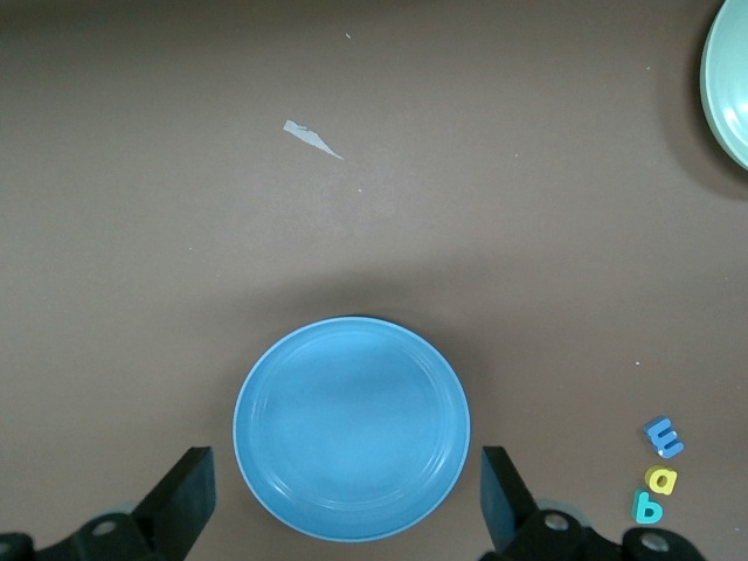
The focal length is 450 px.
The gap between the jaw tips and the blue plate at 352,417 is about 23.9 centimetres.
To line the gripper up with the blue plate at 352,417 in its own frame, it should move 1.2 centimetres to the left and 7.4 centimetres down.
